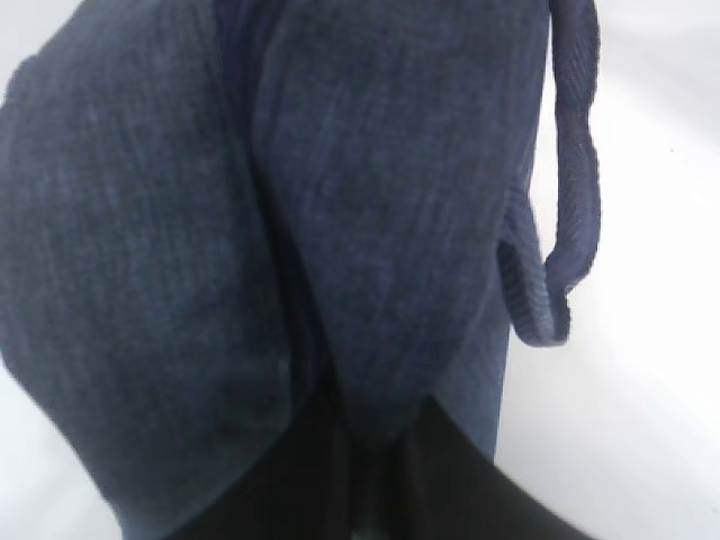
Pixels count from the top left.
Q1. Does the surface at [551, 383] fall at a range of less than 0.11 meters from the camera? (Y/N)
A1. N.

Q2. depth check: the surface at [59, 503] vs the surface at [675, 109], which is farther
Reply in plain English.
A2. Looks like the surface at [675, 109].

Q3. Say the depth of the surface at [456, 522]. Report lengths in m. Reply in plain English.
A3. The surface at [456, 522] sits about 0.063 meters away.

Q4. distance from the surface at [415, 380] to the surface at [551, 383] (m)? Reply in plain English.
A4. Roughly 0.205 meters in a straight line.

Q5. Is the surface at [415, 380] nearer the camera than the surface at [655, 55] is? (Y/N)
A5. Y.

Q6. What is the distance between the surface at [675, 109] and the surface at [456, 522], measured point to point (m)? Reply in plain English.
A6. That's roughly 0.401 meters.

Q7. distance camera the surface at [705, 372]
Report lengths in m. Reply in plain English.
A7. Close to 0.273 meters.

